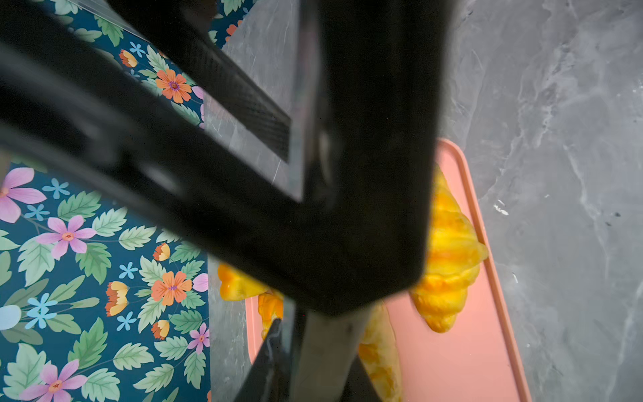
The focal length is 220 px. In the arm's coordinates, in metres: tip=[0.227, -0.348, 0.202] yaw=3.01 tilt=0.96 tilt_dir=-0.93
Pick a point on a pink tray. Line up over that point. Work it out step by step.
Pink tray: at (460, 364)
Spot straight below the gripper: (435, 280)
Error right in the picture ≈ 0.014 m
Error up in the picture ≈ -0.069 m
Picture right, in the arm's axes = (cos(yaw), sin(yaw)) = (cos(3.01), sin(3.01)) = (-0.991, 0.131)
Picture up, in the arm's axes = (-sin(yaw), cos(yaw)) = (-0.131, -0.991)
Move = error right · picture right + error up · picture up = 0.014 · (-0.991, 0.131) + (-0.069) · (-0.131, -0.991) = (-0.005, 0.070) m
New position = tip + move = (0.227, -0.348) + (-0.005, 0.070) = (0.222, -0.278) m
Length of the move = √((-0.005)² + 0.070²) = 0.070 m
Lined up before the move (within 0.02 m)? 0.070 ≥ 0.02, so no
